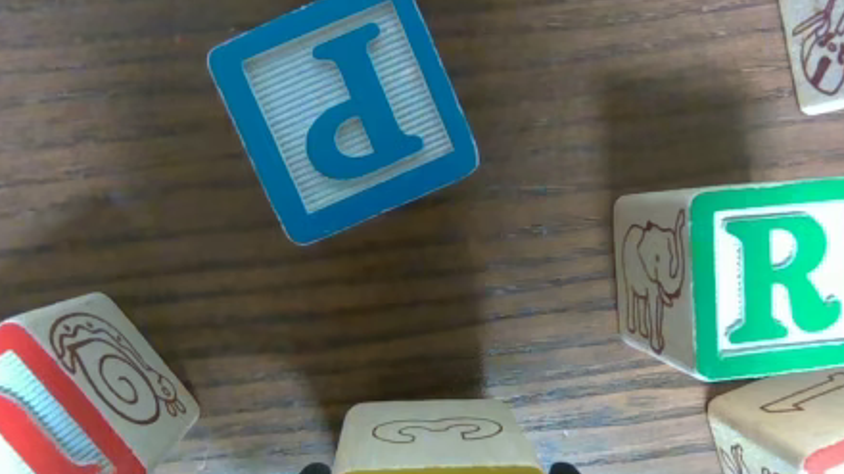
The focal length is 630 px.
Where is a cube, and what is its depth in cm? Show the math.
Pixel: (741, 258)
Edge pixels: (739, 187), (752, 374)
Size in the image = sqrt((752 - 739)**2 + (374 - 187)**2) = 187 px
Actual size ~ 2.9 cm
Depth = focal length * actual size / size in the image = 630 * 2.9 / 187 = 9.8 cm
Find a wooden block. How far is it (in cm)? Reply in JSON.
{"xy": [438, 473], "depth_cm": 8.2}
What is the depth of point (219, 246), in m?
0.12
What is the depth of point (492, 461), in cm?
8.4
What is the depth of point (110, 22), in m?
0.11
